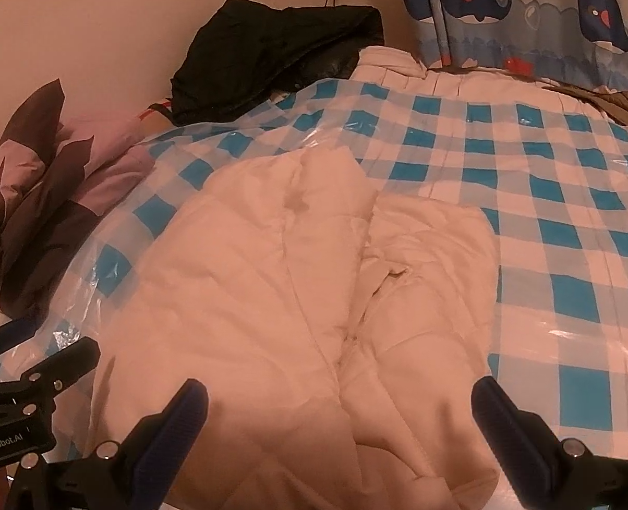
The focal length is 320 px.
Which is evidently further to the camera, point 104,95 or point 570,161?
point 104,95

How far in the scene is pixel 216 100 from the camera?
678mm

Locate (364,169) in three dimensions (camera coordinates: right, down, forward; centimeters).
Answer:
(8.3, -14.5, 52.7)

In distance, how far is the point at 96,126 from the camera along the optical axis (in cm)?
39.1

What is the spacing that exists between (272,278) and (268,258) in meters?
0.015

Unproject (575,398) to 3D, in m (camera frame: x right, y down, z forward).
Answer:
(0.211, 0.110, 0.177)

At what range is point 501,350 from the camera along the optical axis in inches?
9.11

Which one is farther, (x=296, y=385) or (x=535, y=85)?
(x=535, y=85)

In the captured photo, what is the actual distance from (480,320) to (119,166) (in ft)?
1.569

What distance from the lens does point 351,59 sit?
0.698 metres

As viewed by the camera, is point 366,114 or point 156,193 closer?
point 156,193

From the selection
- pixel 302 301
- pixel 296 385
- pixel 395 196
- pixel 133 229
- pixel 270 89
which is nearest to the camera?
pixel 296 385

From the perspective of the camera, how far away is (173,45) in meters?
0.662

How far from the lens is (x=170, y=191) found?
18.18 inches

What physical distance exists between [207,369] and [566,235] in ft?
1.386

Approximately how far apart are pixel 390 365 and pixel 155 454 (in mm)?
128

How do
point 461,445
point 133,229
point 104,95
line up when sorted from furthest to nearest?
point 104,95, point 133,229, point 461,445

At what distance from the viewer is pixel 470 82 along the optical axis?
62.0 centimetres

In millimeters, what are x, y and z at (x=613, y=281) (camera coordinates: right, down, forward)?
(338, 17, 246)

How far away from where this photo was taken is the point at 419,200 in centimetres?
30.1

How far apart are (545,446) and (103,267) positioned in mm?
449

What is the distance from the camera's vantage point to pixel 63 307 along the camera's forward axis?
319mm
